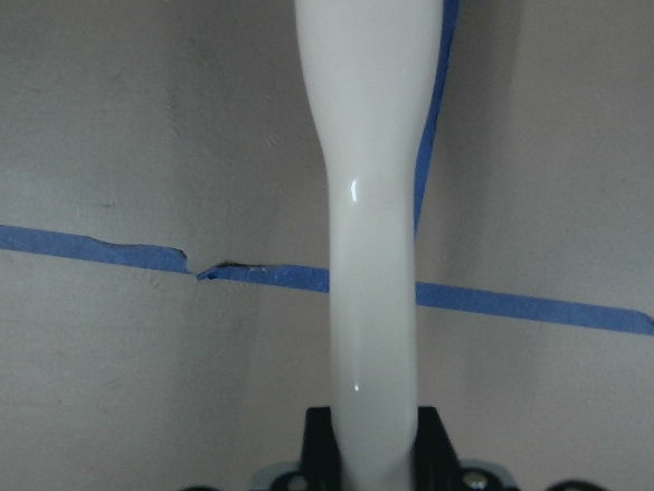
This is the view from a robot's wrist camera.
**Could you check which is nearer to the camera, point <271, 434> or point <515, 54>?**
point <515, 54>

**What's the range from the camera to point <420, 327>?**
21.2 cm

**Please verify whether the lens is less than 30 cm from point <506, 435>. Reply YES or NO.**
YES

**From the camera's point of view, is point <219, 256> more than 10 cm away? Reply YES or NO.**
YES

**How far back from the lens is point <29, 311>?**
21.3 cm

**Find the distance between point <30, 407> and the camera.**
22.4 cm

